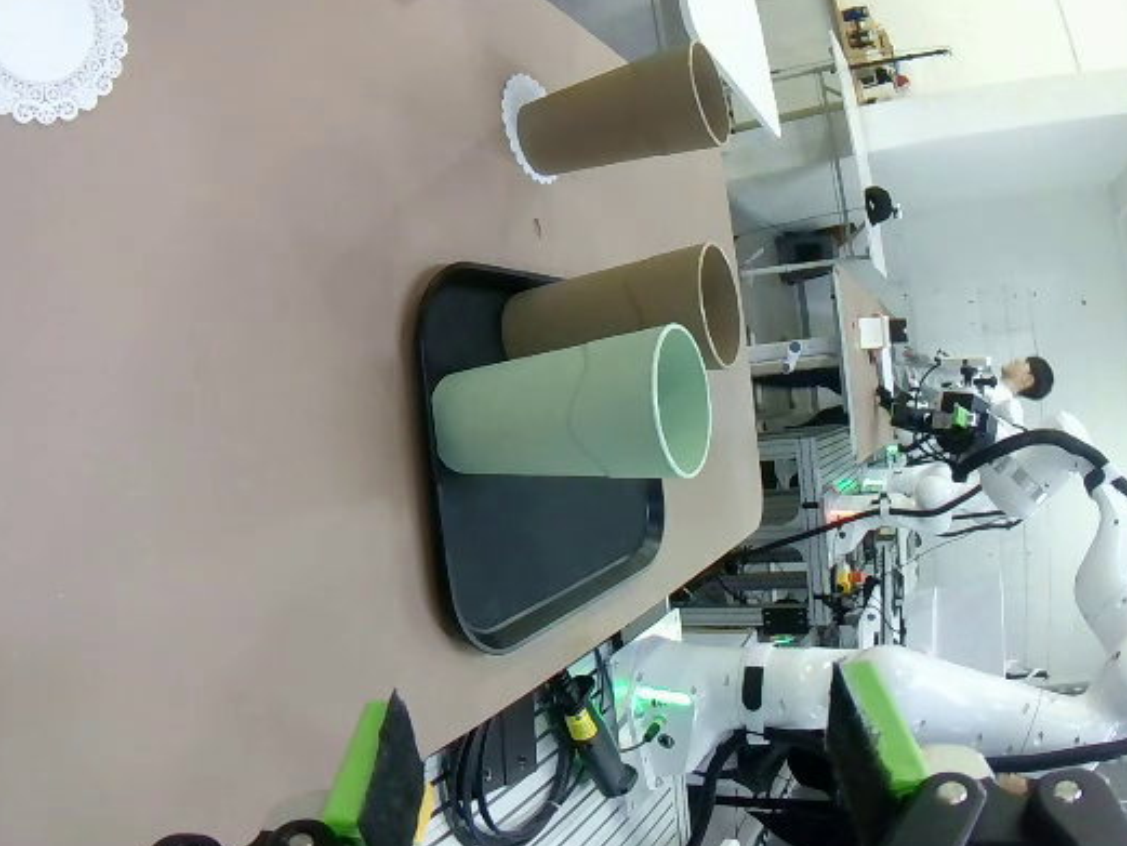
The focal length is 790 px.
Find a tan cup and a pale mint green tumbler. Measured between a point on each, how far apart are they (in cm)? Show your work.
Tan cup: pixel (660, 104), depth ≈ 54.4 cm
Pale mint green tumbler: pixel (613, 407), depth ≈ 40.9 cm
Difference across the image ≈ 22.1 cm
Depth difference = 54.4 - 40.9 = 13.5 cm
Distance = sqrt(difference across the image^2 + depth difference^2) = sqrt(22.1^2 + 13.5^2) = 25.9 cm
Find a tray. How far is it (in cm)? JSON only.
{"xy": [531, 548], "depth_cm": 57.2}
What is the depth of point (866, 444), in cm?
252.5
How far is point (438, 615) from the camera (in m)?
0.471
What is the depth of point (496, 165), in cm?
58.1
